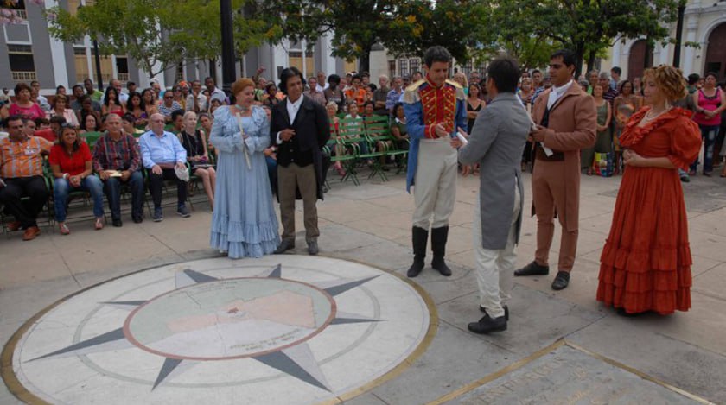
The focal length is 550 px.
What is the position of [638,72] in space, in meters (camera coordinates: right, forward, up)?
(19.57, 38.94, 9.22)

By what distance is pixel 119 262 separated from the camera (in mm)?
5570

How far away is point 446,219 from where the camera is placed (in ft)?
16.6

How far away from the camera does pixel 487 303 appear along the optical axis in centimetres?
379

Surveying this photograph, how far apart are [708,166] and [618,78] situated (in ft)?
15.4

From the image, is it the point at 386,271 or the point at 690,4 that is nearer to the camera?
the point at 386,271

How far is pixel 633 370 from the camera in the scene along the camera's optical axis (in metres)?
3.31

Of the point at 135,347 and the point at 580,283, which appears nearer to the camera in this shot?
the point at 135,347

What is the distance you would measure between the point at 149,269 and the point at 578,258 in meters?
4.24

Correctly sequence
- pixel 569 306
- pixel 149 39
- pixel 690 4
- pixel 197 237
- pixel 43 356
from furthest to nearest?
pixel 690 4
pixel 149 39
pixel 197 237
pixel 569 306
pixel 43 356

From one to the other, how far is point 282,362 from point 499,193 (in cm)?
181

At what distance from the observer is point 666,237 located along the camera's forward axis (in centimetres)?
391

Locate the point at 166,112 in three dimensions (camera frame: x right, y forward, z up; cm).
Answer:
(-384, 1070, 176)

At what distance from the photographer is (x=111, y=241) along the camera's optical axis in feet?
20.8

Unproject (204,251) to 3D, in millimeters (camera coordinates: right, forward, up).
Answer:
(-1711, 5910, -532)

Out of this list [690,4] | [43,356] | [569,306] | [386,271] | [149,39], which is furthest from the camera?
[690,4]

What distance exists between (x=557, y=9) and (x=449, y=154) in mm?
12218

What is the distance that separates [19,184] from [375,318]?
5.07 m

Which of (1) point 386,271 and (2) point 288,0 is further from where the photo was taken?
(2) point 288,0

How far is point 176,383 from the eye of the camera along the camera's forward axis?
322 centimetres

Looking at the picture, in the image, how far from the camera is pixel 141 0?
17.1 meters

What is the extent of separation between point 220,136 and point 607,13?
12.5 m

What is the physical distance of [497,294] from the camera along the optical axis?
377 centimetres
